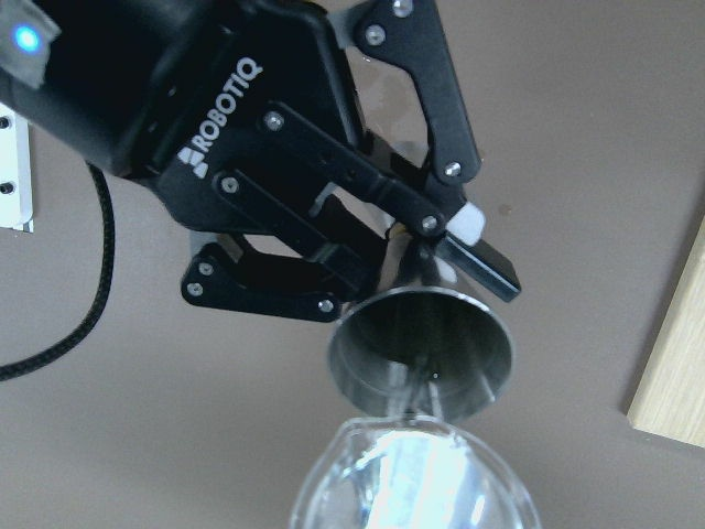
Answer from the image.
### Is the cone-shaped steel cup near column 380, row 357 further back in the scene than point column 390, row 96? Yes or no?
no

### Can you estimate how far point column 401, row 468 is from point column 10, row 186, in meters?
0.501 meters

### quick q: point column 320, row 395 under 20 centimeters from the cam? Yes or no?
no

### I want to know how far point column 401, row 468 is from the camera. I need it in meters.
0.111 meters

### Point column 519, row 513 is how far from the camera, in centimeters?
41.2 centimeters

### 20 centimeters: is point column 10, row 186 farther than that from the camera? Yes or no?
yes

